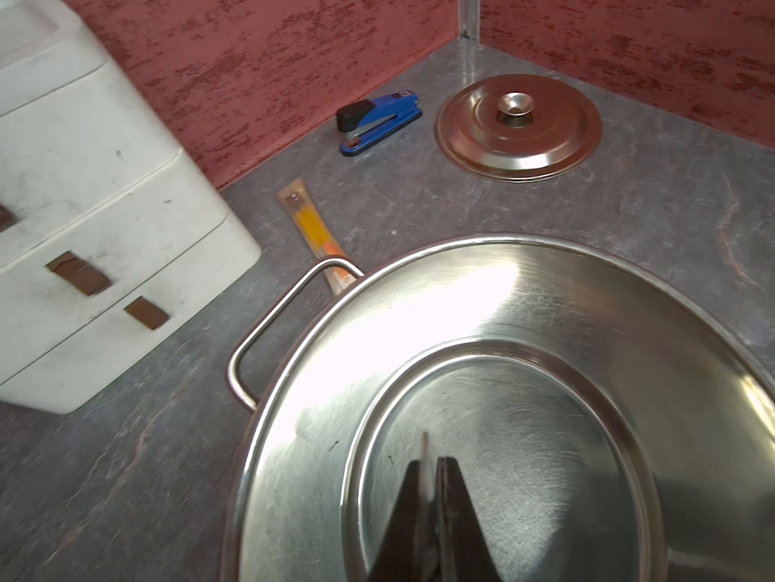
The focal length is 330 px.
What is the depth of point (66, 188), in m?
0.265
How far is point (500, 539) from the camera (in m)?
0.262
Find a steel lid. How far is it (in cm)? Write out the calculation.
Location: (519, 126)
Opposite edges: (435, 128), (601, 128)
Span in pixels = 601 − 435 = 166 px
Actual span ≈ 26.3 cm
Distance from the camera = focal length × actual span ÷ span in pixels = 330 × 26.3 ÷ 166 = 52.3 cm
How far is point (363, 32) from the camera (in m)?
0.593
